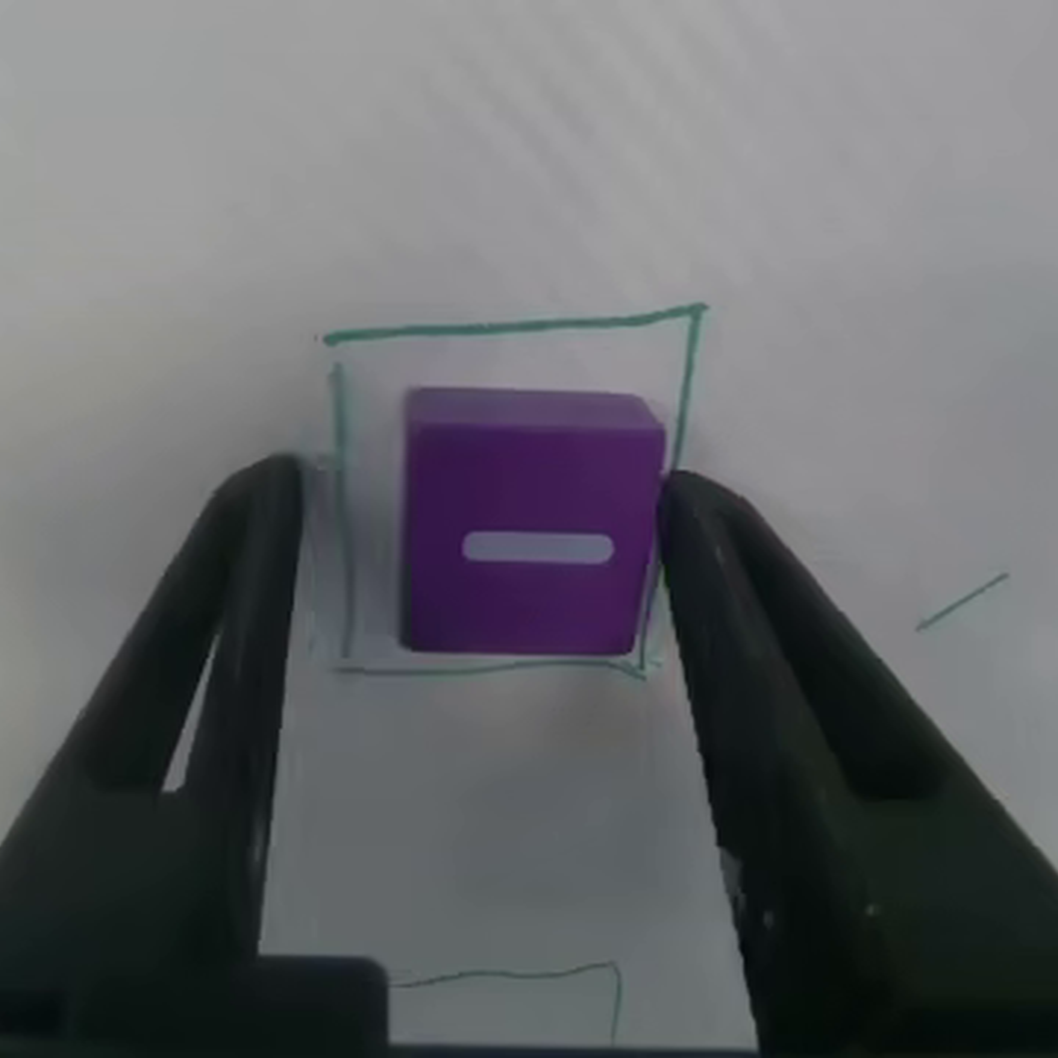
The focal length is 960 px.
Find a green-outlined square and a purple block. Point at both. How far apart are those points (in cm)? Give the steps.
Green-outlined square: at (689, 312), depth ≈ 11.6 cm
Purple block: at (533, 459), depth ≈ 12.0 cm
Offset across the image ≈ 2.6 cm
Depth offset = 12.0 - 11.6 = 0.4 cm
Distance = √(offset across the image² + depth offset²) = √(2.6² + 0.4²) = 2.6 cm
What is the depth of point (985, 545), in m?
0.130
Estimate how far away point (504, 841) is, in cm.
15.0
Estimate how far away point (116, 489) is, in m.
0.123
